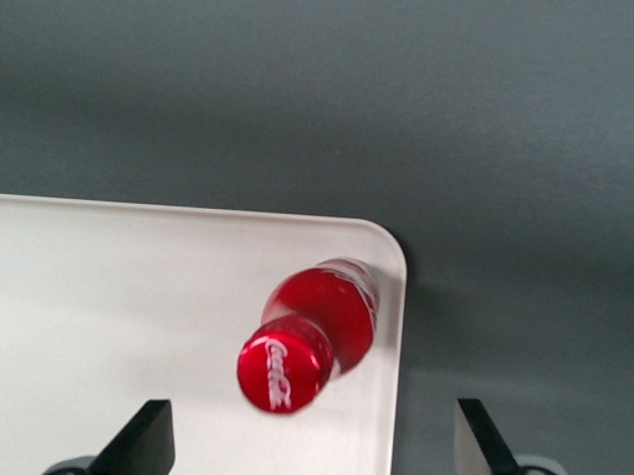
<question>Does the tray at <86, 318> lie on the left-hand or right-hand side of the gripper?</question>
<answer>Left.</answer>
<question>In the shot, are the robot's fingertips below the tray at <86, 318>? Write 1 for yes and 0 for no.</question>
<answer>1.</answer>
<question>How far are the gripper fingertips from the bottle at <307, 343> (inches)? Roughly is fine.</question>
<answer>1 inch.</answer>
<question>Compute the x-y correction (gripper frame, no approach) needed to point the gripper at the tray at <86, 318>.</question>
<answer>Go 6.6 inches left and 0.9 inches down.</answer>
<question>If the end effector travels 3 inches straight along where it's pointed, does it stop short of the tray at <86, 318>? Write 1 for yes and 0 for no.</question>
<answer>1</answer>
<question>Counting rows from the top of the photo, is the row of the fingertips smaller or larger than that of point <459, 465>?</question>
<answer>The row number is smaller for the fingertips.</answer>
